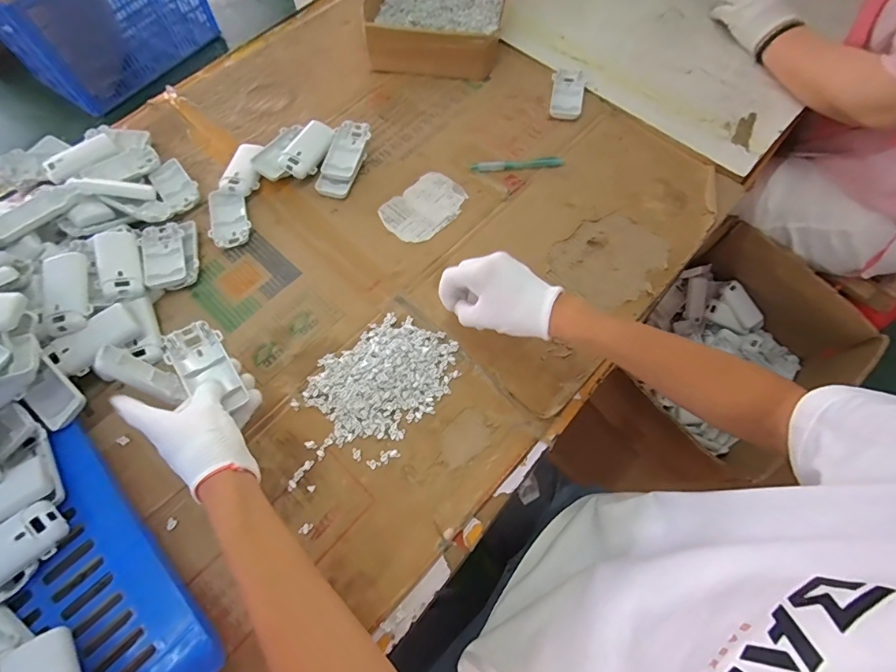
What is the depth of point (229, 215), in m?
0.58
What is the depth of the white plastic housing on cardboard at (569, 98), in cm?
68.4
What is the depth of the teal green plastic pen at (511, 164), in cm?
63.3
